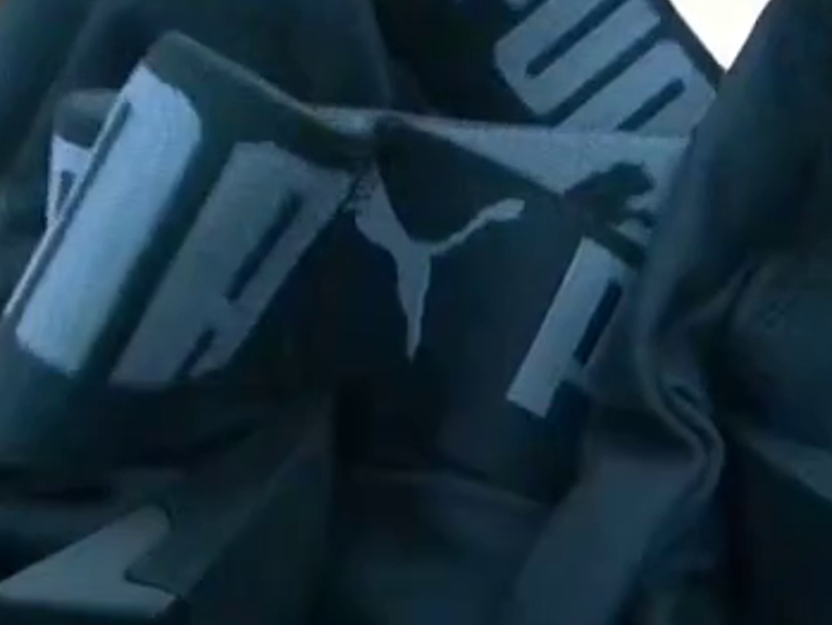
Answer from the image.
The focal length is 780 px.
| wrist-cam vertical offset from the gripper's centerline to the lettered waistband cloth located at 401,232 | 3 cm up |
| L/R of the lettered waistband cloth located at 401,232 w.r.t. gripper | left |
